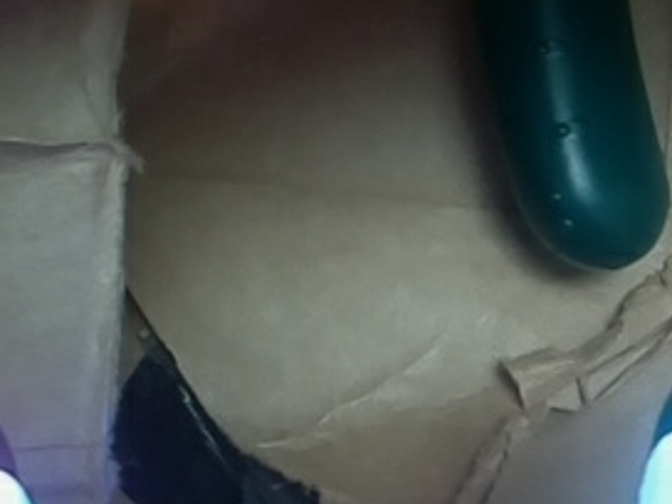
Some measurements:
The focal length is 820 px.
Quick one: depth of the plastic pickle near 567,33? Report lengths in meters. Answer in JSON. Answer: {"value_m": 0.124}
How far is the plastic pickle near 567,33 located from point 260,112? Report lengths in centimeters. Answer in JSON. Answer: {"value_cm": 5.2}
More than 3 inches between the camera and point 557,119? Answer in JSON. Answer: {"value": true}
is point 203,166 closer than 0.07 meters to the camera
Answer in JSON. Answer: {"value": false}
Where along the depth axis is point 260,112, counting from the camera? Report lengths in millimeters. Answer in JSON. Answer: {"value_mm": 139}
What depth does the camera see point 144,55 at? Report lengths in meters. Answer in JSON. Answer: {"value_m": 0.136}
